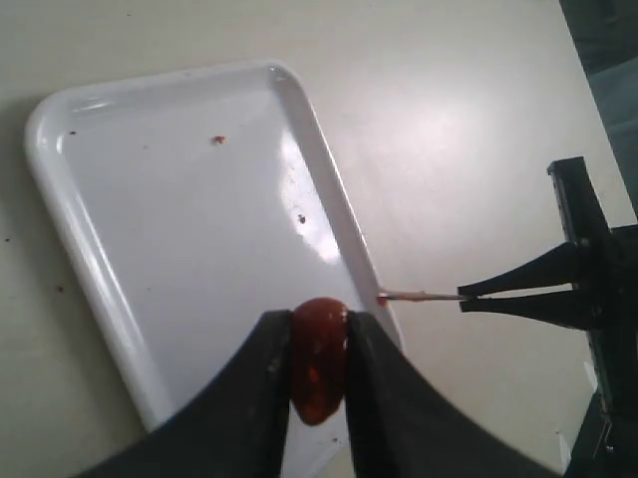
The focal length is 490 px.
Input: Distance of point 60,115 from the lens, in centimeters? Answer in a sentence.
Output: From the lens, point 60,115 is about 24.6 cm away.
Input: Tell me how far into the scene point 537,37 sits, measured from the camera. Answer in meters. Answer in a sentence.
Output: From where the picture was taken, point 537,37 is about 0.717 m away.
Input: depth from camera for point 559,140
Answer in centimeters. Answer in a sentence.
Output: Point 559,140 is at a depth of 70.2 cm.
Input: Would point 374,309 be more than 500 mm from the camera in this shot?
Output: Nope.
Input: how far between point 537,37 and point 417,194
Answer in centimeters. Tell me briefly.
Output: Straight-line distance, point 537,37 to point 417,194: 42.7 cm.
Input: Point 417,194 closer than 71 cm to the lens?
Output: Yep.
